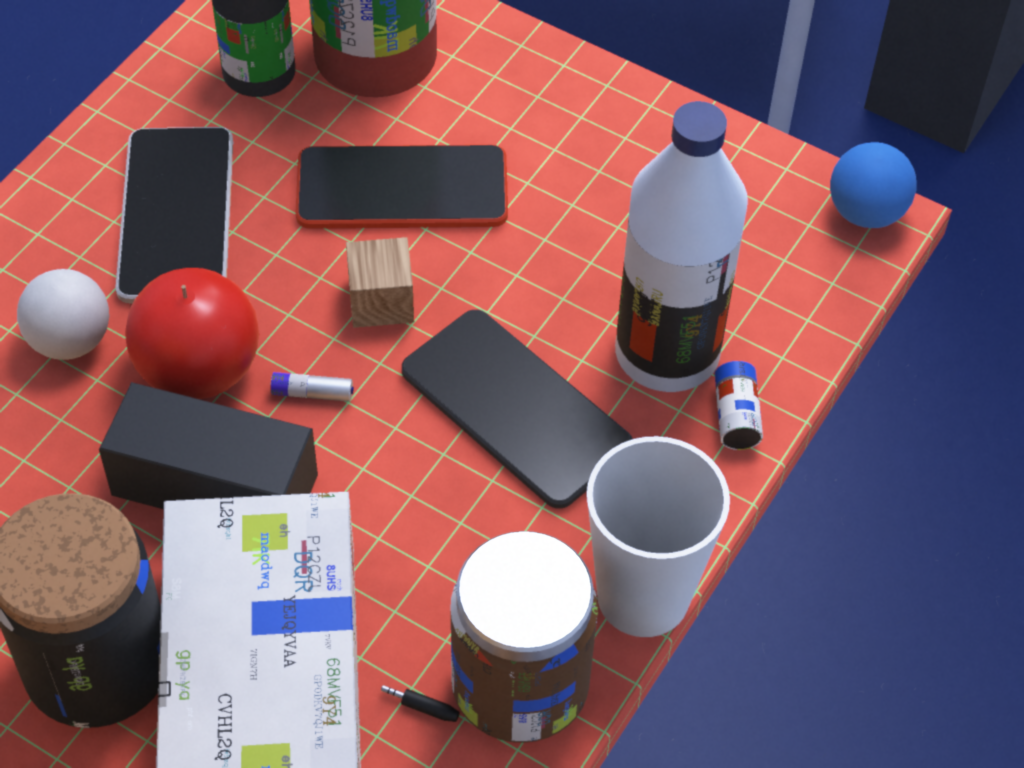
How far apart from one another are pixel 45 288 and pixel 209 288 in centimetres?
10.6

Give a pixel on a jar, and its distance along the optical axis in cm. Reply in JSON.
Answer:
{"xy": [79, 610], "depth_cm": 103.2}

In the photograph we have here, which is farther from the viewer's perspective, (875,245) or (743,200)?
(875,245)

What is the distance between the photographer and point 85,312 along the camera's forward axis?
123.9 cm

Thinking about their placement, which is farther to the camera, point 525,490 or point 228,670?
point 525,490

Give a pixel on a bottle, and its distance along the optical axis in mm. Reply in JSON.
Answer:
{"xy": [681, 255], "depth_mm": 1156}

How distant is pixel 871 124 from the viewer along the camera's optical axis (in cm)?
259.4

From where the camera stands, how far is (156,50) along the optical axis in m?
1.43

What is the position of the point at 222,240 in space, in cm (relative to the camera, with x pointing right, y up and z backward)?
(-19.1, 9.5, -132.2)

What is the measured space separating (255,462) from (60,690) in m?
0.17

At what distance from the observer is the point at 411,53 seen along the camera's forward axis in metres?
1.39

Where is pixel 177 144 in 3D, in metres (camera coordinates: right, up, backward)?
(-0.228, 0.163, -1.368)

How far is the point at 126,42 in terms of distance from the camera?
2.65m

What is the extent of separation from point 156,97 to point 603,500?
0.49 metres

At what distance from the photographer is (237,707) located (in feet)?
3.51

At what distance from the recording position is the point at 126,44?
2.65 meters

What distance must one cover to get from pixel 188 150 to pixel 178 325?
20.6cm

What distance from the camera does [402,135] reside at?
138.8 cm

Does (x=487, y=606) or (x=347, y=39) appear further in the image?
(x=347, y=39)
